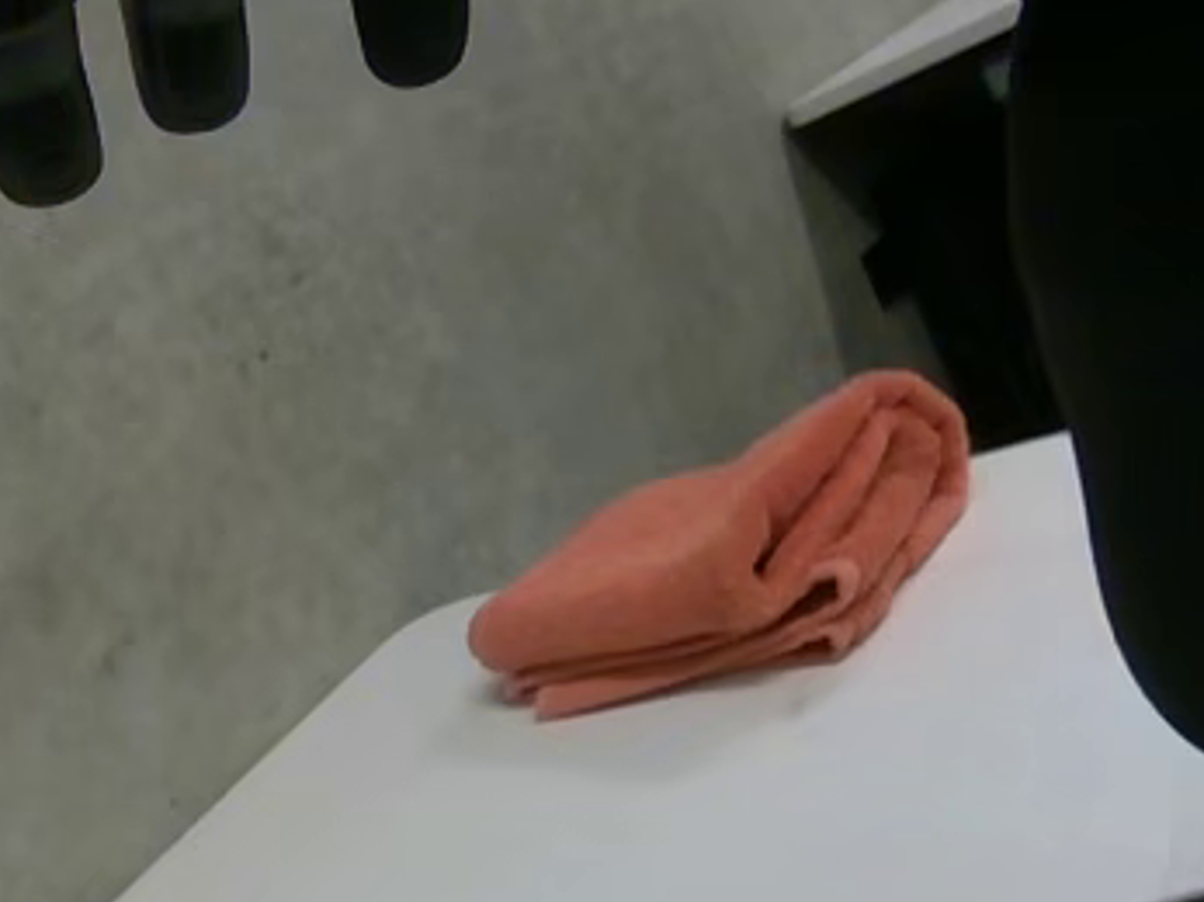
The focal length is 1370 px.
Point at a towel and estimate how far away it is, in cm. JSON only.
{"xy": [768, 556], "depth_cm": 57.9}
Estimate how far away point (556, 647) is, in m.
0.651
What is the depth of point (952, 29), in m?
1.570
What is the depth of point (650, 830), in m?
0.520
